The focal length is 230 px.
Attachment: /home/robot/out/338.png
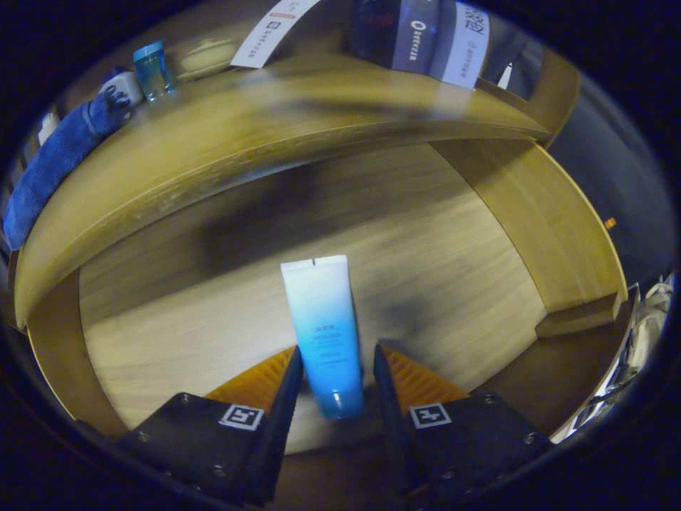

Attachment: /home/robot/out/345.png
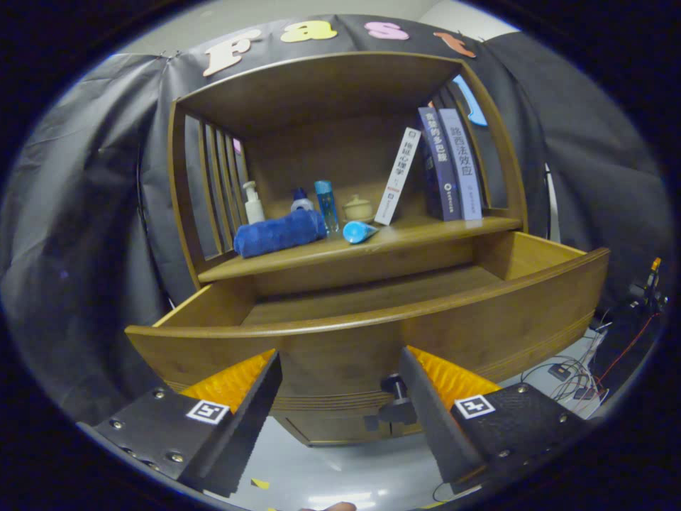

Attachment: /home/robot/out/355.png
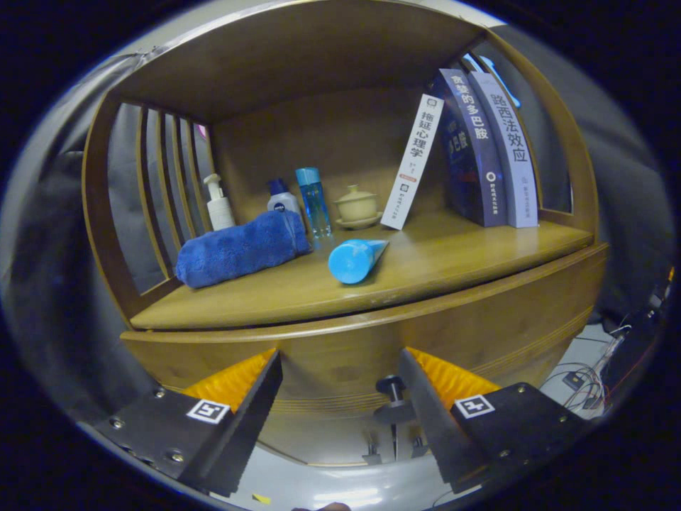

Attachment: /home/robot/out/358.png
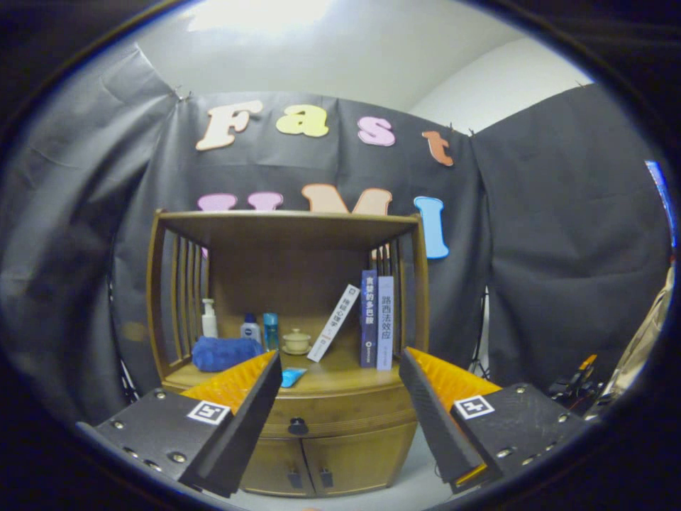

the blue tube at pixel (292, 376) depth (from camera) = 421 mm
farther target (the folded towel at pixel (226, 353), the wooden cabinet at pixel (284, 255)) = the wooden cabinet
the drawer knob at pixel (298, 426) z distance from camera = 306 mm
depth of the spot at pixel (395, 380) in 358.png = 408 mm
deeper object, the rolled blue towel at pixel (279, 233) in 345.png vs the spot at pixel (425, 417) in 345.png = the rolled blue towel at pixel (279, 233) in 345.png
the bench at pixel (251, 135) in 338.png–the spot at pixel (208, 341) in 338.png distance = 168 mm
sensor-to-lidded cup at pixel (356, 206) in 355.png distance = 380 mm
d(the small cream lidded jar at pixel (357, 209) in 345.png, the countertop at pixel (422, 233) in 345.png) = 247 mm
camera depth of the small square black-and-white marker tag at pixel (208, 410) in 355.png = 55 mm
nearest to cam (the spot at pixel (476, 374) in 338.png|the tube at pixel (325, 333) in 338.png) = the tube at pixel (325, 333) in 338.png
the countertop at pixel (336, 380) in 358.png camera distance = 430 mm
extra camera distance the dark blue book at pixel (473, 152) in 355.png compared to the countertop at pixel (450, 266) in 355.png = 64 mm
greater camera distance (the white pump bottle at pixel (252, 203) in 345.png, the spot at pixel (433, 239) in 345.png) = the white pump bottle at pixel (252, 203) in 345.png
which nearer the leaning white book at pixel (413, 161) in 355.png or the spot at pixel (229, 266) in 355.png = the spot at pixel (229, 266) in 355.png
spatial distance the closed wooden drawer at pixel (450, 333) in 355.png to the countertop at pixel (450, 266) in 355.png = 61 mm
